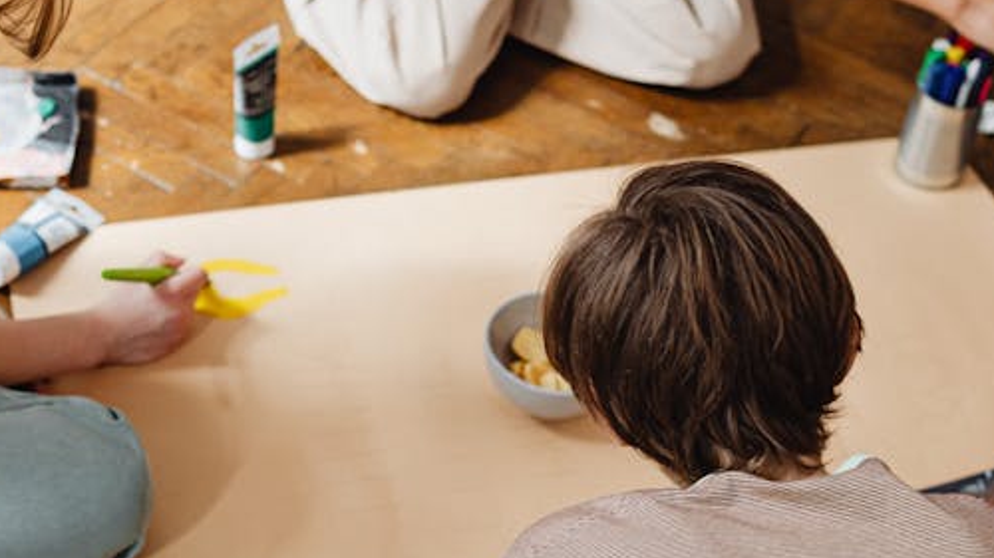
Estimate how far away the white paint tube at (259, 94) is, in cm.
179.7
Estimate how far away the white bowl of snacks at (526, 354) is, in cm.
162.0
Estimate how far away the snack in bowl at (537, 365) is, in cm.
162.6
